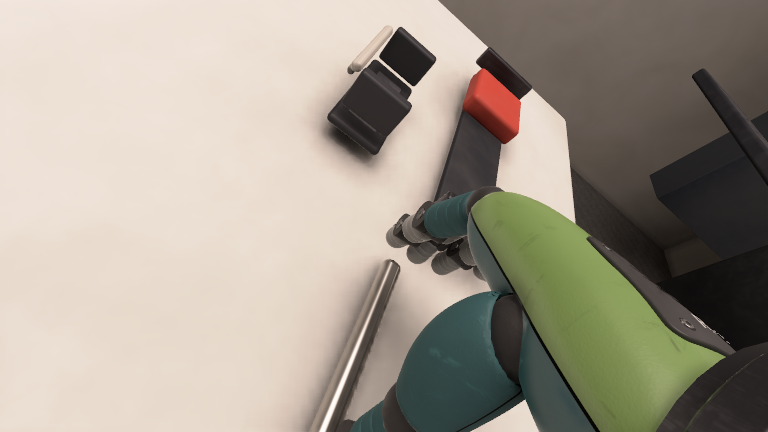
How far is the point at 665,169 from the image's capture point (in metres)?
1.862

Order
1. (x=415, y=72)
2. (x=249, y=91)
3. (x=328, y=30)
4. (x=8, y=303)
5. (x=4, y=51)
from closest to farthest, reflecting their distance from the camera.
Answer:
1. (x=8, y=303)
2. (x=4, y=51)
3. (x=249, y=91)
4. (x=415, y=72)
5. (x=328, y=30)

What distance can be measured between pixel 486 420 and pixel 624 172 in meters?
2.965

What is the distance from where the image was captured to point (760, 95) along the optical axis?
2.054 metres

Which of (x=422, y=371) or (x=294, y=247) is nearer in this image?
(x=422, y=371)

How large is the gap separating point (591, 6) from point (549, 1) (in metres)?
0.216

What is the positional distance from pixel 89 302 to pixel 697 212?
7.504 ft

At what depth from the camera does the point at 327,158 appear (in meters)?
0.295

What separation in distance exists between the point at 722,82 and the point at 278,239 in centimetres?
275.4

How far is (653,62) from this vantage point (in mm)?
2097

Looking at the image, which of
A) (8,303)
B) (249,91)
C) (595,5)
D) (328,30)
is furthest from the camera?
(595,5)

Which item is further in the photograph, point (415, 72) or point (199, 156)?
point (415, 72)

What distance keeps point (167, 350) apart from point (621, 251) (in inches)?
109.02

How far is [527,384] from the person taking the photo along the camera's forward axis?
0.082 metres

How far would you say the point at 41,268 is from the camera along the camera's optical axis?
0.163 metres

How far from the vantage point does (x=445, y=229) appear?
16.3cm

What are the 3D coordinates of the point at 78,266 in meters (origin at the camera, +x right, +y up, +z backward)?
(-0.138, -0.023, -0.171)

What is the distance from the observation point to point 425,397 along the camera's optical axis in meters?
0.102

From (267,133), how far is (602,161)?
278.9cm

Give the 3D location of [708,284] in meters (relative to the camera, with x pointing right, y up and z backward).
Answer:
(1.112, -0.235, -1.293)

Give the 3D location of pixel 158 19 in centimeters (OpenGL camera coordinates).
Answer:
(-16.0, 14.0, -26.8)

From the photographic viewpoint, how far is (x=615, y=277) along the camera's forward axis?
0.087m

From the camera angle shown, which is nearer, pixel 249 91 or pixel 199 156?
pixel 199 156
